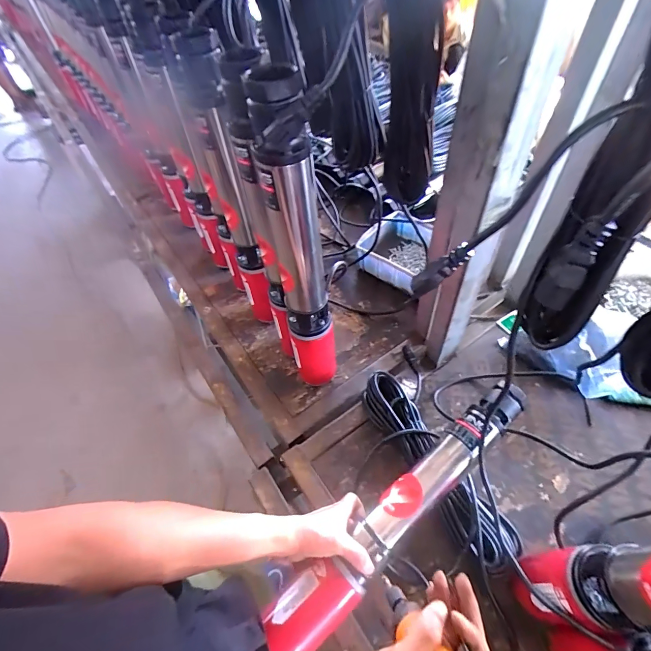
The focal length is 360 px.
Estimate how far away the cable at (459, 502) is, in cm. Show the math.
Endpoints: (366, 385), (507, 564)
Real span ≈ 37.4 cm
Span in pixels = √((507 − 366)² + (564 − 385)²) = 228 px
Depth = focal length × real span / span in pixels = 360 × 37.4 / 228 = 59.1 cm
